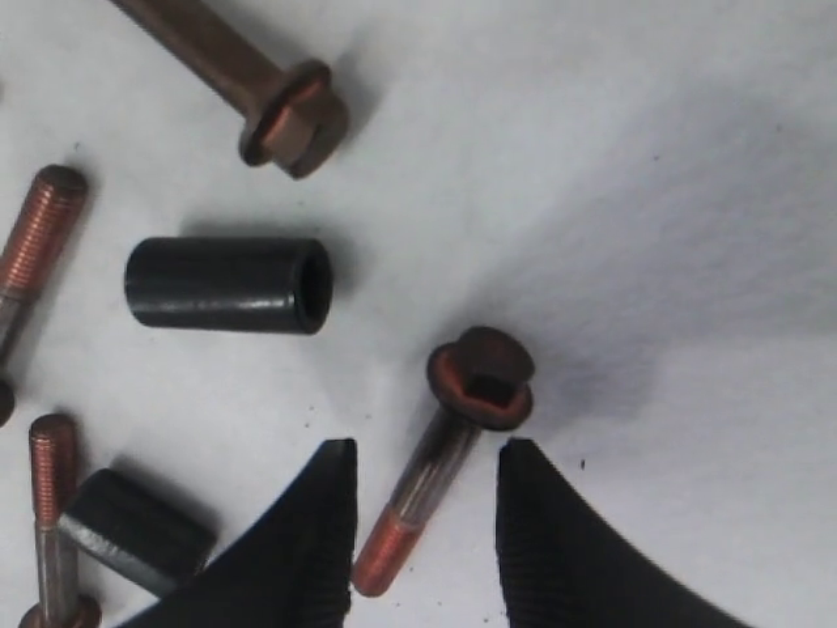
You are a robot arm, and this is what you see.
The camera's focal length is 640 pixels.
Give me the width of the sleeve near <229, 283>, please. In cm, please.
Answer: 1.7 cm or so.
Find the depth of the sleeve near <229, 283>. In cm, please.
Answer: Roughly 11.4 cm.
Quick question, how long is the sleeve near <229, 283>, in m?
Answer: Probably 0.037 m.
